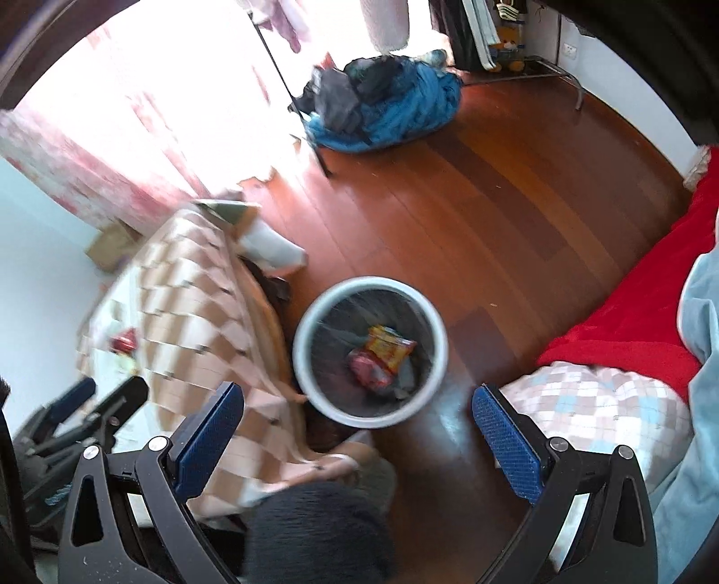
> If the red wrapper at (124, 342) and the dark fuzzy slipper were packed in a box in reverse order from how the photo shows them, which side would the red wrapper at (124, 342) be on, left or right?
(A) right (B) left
A
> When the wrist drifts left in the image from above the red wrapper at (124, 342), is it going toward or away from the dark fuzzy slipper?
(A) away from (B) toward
A
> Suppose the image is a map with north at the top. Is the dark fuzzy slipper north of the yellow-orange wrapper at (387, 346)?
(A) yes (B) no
B
